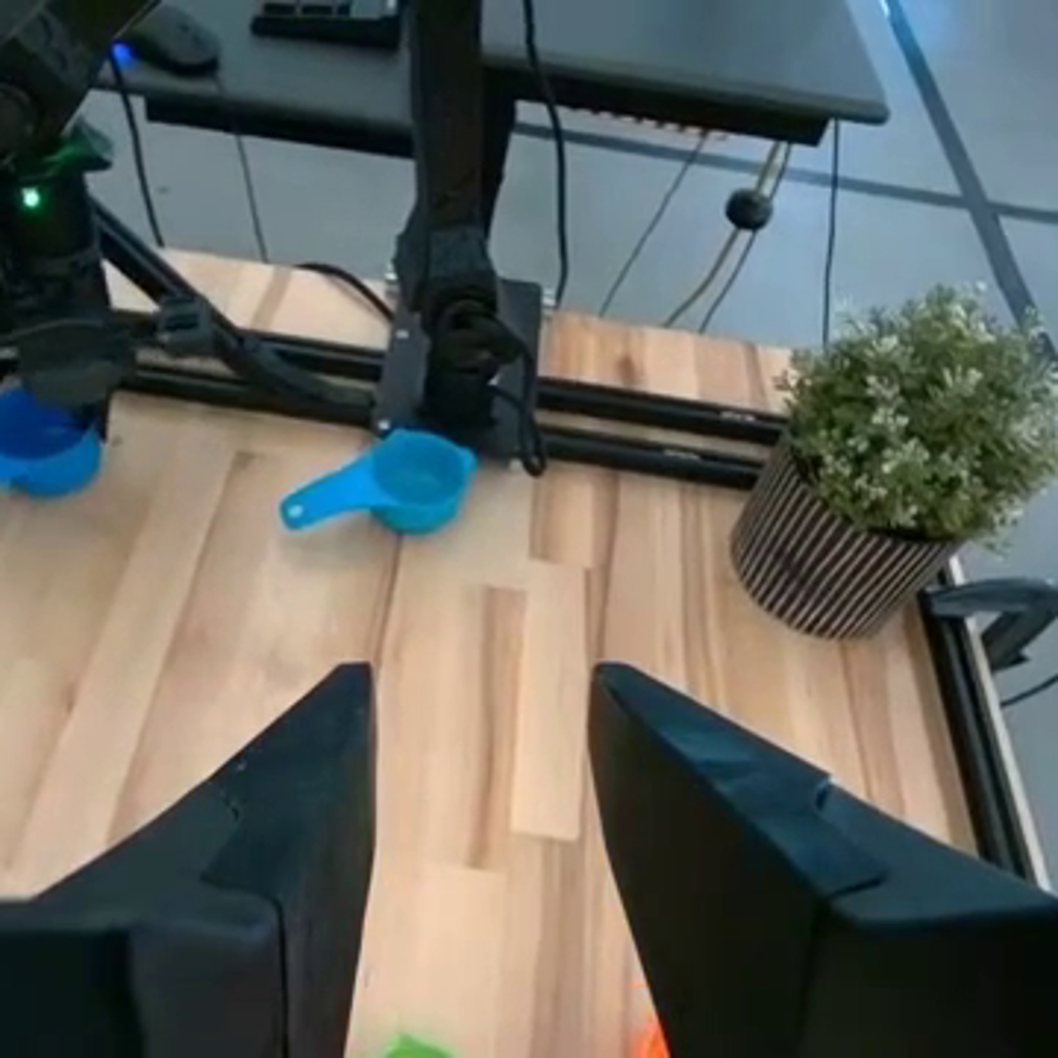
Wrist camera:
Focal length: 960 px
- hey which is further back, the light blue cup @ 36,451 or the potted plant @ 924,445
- The light blue cup is further away.
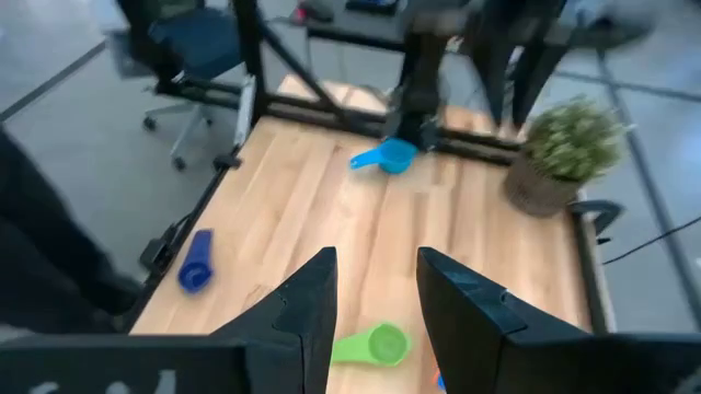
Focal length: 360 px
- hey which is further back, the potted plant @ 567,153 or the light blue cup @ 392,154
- The light blue cup is further away.
